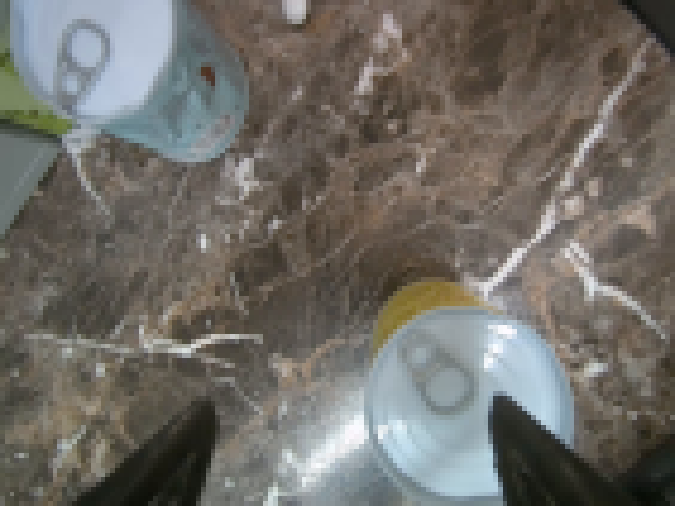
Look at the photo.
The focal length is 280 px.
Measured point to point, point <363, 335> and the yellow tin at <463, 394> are 7.3 cm apart.
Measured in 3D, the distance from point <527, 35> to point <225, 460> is 29.6 cm.
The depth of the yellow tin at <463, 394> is 10.4 cm.
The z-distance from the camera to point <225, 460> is 19.0 cm.
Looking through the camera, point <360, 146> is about 16.4 cm away.
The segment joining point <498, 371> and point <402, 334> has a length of 3.6 cm.
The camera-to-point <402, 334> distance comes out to 10.7 cm.
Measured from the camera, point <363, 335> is 16.9 cm away.
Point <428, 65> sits 15.5 cm from the camera.
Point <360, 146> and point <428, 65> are 5.5 cm apart.
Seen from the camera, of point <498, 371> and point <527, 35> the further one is point <527, 35>.
